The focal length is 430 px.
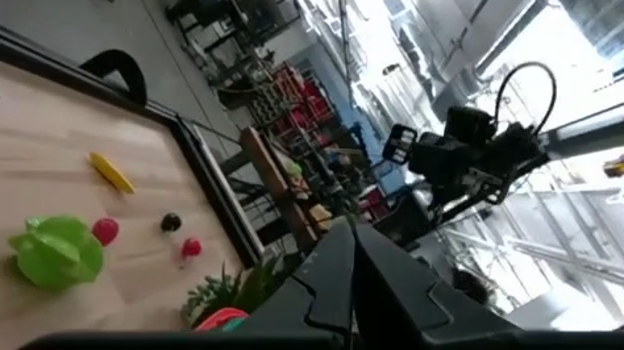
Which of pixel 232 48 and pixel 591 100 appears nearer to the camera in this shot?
pixel 591 100

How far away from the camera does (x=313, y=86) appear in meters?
4.910

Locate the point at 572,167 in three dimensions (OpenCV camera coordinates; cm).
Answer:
(222.5, -6.2, 358.0)

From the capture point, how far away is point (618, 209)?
3.304 metres

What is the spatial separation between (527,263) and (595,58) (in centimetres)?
250.3

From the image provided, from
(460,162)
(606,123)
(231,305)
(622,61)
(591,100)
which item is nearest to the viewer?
(231,305)

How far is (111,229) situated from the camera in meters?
0.413

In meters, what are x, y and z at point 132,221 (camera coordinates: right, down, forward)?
(-0.208, 0.054, 0.495)

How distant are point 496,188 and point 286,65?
179.46 inches

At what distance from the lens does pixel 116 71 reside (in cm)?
66.6

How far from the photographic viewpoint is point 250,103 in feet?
16.316

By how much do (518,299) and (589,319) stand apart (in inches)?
25.82

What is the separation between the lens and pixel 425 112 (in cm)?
486.8

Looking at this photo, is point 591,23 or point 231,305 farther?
point 591,23

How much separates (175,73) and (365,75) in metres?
2.074

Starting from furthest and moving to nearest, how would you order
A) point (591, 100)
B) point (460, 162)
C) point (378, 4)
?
point (378, 4) → point (591, 100) → point (460, 162)

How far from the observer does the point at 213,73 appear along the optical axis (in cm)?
499.2

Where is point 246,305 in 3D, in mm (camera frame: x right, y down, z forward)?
(-67, 134, 438)

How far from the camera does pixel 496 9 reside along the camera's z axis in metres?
3.546

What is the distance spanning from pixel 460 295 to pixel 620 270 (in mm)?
4303

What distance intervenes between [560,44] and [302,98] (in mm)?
2669

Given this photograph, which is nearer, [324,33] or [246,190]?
[246,190]

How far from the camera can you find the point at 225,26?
490.7 centimetres
